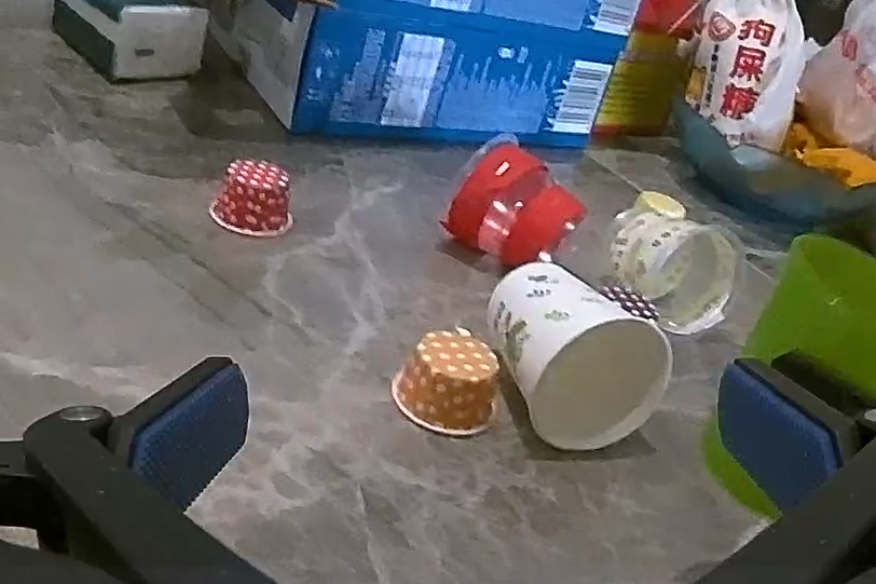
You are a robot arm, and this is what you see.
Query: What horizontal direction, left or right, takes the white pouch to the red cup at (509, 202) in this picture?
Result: left
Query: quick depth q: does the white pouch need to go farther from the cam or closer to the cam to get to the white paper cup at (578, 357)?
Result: closer
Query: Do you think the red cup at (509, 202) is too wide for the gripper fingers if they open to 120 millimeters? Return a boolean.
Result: false
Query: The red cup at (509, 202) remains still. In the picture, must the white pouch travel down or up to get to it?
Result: down
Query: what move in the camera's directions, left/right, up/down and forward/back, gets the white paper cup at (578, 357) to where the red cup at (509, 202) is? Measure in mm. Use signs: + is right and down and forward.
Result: -25, -63, 143
